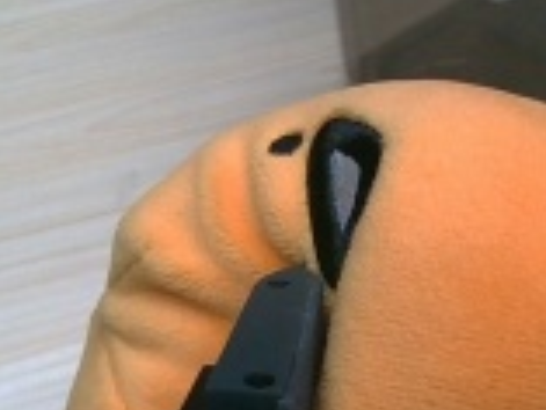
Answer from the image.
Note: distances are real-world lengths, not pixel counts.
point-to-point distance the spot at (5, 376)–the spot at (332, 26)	21.4 centimetres
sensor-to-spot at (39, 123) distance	33.0 centimetres
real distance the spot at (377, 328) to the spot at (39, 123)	27.0 centimetres
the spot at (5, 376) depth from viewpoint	24.4 centimetres
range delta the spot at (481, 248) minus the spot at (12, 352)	-16.3 centimetres
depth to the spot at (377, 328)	8.6 centimetres
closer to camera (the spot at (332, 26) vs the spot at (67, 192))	the spot at (67, 192)
